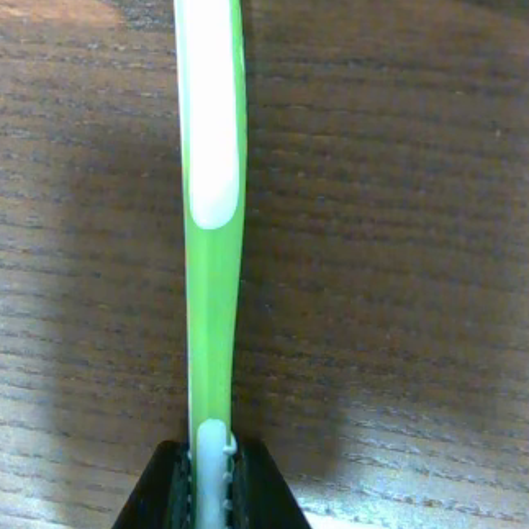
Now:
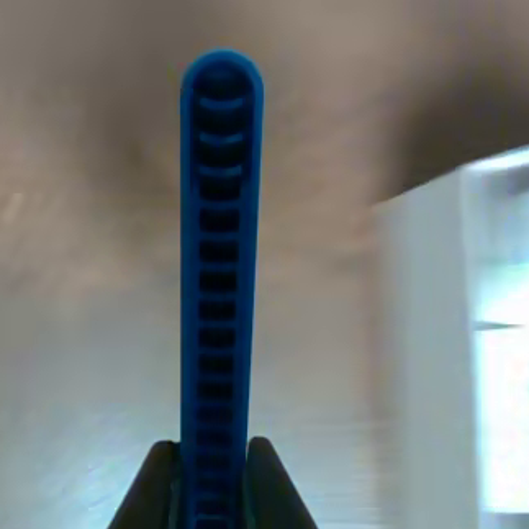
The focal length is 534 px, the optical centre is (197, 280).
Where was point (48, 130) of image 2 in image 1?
out of view
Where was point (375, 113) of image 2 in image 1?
out of view
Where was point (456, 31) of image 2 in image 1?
out of view
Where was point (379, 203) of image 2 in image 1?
out of view
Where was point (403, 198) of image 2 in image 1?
out of view
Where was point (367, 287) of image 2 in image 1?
out of view
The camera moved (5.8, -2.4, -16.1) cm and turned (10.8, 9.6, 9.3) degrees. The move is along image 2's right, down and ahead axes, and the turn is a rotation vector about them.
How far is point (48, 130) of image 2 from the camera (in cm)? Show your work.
In image 1: out of view, so can't triangulate
Depth by eye ≈ 25.5 cm
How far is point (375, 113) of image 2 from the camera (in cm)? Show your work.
In image 1: out of view, so can't triangulate
Depth by eye ≈ 26.4 cm
